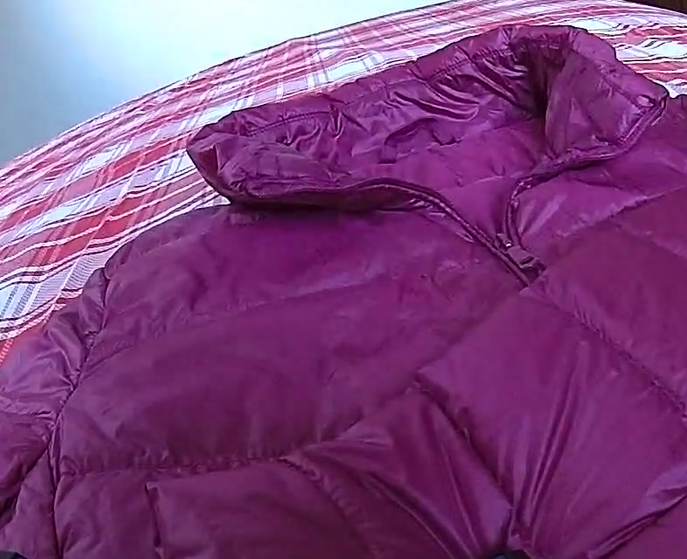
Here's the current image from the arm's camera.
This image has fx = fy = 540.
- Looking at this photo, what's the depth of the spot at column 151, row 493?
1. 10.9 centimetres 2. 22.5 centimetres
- 1
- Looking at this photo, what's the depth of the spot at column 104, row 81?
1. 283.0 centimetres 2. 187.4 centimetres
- 2
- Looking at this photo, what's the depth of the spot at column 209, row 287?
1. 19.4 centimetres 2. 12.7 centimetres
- 1
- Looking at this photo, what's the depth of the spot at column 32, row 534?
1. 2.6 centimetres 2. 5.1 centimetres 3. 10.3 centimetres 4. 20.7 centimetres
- 3
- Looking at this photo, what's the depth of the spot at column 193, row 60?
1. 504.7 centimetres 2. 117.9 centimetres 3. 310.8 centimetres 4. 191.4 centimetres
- 4
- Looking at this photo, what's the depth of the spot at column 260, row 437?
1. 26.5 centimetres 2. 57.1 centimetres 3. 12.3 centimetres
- 3
